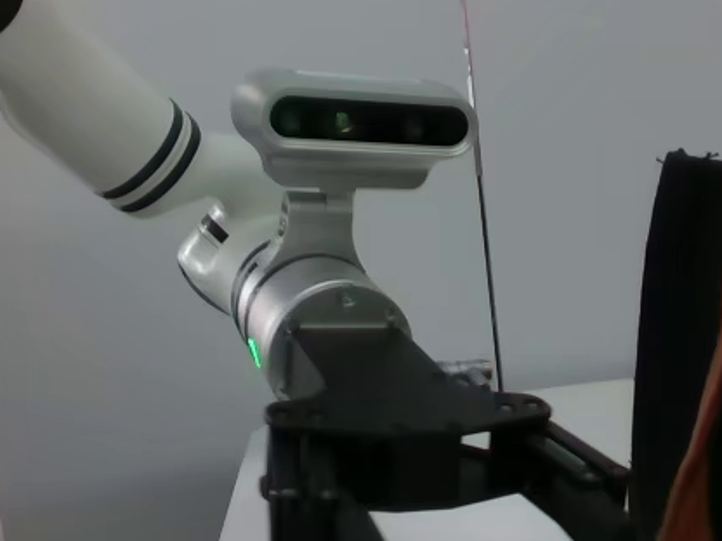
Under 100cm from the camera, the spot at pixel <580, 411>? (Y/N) Y
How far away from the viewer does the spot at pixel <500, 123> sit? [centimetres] 76.4cm
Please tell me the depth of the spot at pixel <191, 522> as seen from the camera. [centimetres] 82.1cm
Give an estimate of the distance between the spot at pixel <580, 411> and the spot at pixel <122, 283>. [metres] 0.346m
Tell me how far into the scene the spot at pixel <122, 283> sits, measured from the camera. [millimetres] 787mm
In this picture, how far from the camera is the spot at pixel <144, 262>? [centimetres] 78.5cm
